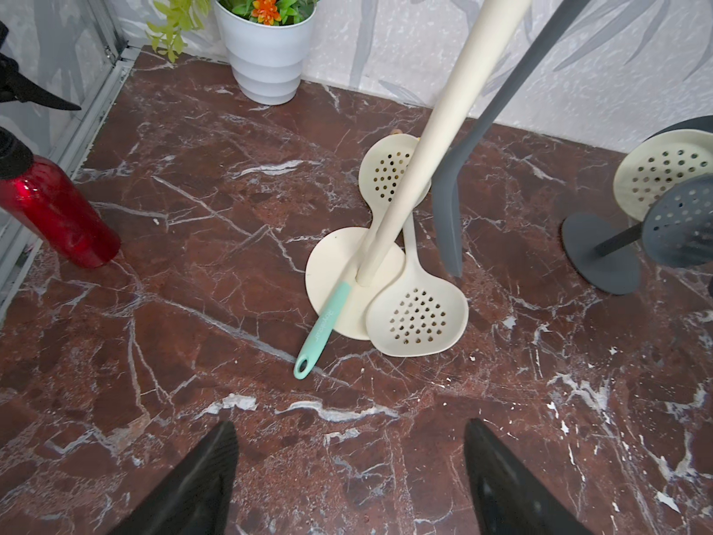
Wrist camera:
Prompt: What's the real length of the red bottle at pixel 40,195, longest dimension (cm)?
Response: Approximately 10.6 cm.

Prompt: Distance between the teal handle at pixel 317,339 and the red bottle at pixel 40,195 please
(in cm)
Response: Approximately 25.3 cm.

Prompt: Give me the depth of the red bottle at pixel 40,195. (in cm)
Response: Approximately 23.3 cm.

